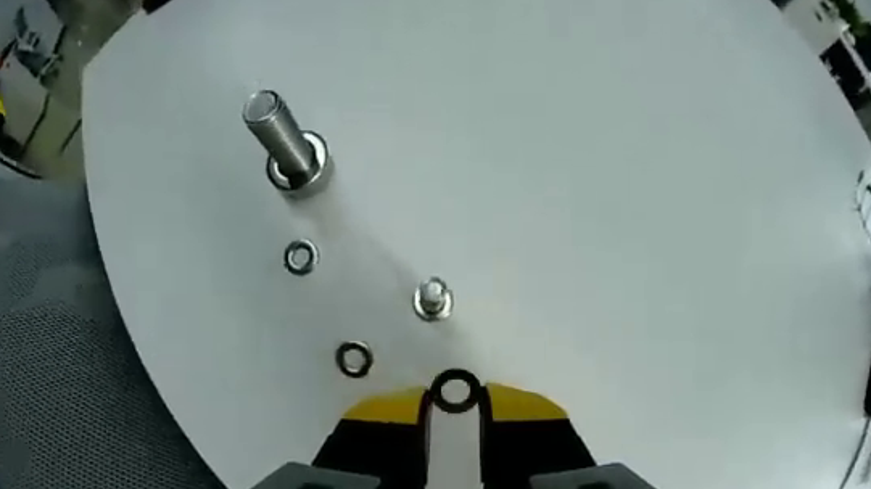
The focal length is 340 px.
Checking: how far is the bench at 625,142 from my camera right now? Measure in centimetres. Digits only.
19.9
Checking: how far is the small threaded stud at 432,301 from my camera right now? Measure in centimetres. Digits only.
17.0
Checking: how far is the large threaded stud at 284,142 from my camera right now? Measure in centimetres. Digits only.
13.8
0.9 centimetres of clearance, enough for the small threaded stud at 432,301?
No
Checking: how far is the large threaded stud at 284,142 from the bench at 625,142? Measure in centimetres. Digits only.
20.5
